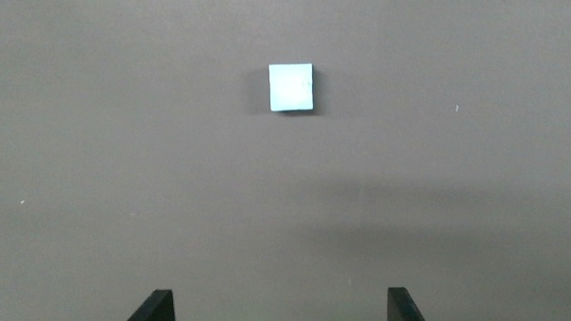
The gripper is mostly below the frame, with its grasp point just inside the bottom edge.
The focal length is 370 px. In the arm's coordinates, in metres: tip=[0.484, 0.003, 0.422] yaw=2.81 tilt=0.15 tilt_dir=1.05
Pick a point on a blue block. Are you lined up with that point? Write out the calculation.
Blue block: pixel (292, 88)
Where the gripper would land: (306, 149)
Gap right in the image ≈ -0.016 m
Gap up in the image ≈ 0.095 m
Image right, in the arm's axes = (cos(yaw), sin(yaw)) = (cos(2.81), sin(2.81)) = (-0.946, 0.326)
Image up, in the arm's axes = (-sin(yaw), cos(yaw)) = (-0.326, -0.946)
Move = gap right × image right + gap up × image up = -0.016 × (-0.946, 0.326) + 0.095 × (-0.326, -0.946) = (-0.016, -0.095) m
Goal = tip + move = (0.484, 0.003) + (-0.016, -0.095) = (0.468, -0.092) m
Distance to move = √((-0.016)² + (-0.095)²) = 0.096 m
Lined up (within 0.02 m)? 0.096 ≥ 0.02, so no
